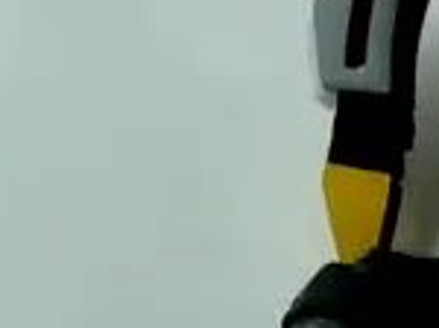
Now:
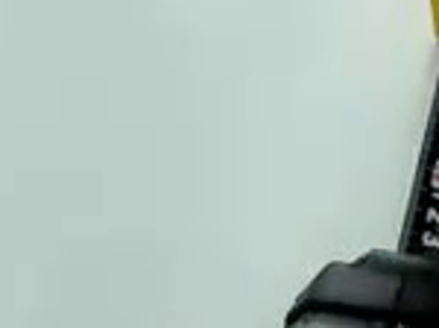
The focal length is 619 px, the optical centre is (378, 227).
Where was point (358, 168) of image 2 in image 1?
hidden
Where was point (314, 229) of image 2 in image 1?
[308, 232]
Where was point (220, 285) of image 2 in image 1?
[216, 294]
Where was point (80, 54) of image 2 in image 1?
[71, 74]
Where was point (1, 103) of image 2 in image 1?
out of view
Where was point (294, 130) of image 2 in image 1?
[283, 135]
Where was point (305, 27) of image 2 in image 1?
[291, 32]
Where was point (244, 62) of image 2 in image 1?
[232, 71]
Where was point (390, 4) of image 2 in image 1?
hidden
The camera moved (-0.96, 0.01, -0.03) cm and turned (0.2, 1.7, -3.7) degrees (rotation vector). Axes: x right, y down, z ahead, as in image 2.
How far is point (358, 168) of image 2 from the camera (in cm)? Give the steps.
In image 1: hidden, so can't triangulate
Depth by eye ≈ 24.6 cm
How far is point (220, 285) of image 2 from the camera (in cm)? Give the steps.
In image 1: (216, 294)
Lens distortion: small
Without the rotation = (216, 294) rotated by (-0.2, -1.7, 3.7) degrees = (192, 285)
Shift in x = 192 - 220 = -28 px
Pixels from centre = 192 - 378 = -186 px
Depth = (focal length * move right - pixels from centre * move ahead) / shift = (619 * (-0.96) - (-186) * (-0.03)) / (-28) = (-594.24 - 5.58) / (-28) = -599.82 / (-28) = 21.4 cm
